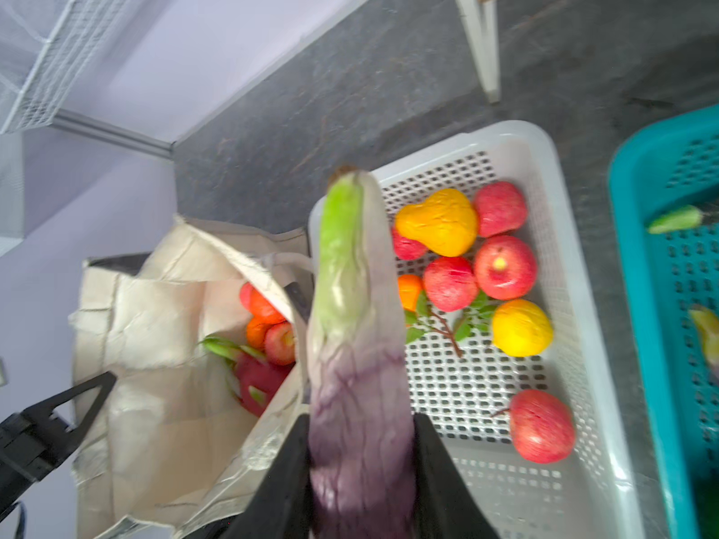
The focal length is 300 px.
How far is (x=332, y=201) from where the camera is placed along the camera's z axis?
86 millimetres

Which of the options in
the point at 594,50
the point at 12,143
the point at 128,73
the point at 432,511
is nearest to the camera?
the point at 432,511

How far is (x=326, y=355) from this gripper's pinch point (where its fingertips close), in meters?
0.03

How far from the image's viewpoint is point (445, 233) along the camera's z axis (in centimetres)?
30.5

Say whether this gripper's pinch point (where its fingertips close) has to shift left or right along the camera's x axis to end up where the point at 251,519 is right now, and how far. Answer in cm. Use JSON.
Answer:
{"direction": "left", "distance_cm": 2.0}

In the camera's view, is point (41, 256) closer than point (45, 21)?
No

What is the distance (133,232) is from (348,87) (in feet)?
2.02

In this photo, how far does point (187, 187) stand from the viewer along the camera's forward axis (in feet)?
2.43

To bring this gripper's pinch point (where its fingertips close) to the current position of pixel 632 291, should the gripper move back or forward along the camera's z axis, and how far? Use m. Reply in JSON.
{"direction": "forward", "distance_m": 0.115}

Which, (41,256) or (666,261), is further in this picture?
(41,256)

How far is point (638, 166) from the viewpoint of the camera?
214 mm

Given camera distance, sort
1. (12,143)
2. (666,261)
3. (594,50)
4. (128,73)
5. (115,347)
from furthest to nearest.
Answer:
(128,73) → (12,143) → (115,347) → (594,50) → (666,261)

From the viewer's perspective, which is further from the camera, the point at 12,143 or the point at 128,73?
the point at 128,73

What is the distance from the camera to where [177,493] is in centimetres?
38.5

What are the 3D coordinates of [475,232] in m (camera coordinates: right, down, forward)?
(0.119, -0.036, 0.309)

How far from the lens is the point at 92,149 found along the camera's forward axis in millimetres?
687

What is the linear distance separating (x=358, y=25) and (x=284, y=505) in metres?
0.57

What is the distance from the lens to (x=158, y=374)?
0.44 m

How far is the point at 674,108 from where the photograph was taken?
0.904 ft

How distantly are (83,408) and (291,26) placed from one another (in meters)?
0.62

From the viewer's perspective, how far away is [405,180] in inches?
12.63

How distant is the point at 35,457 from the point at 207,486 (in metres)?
0.19

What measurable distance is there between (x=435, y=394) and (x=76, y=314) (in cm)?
44.1

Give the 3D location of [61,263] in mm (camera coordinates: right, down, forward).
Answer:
(-608, -12, 617)

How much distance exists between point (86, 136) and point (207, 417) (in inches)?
26.14

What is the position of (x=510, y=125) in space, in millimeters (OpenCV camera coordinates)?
(129, -116, 254)

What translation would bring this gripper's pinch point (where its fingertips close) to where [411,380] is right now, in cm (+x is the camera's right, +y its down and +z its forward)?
(7.2, 9.2, 31.9)
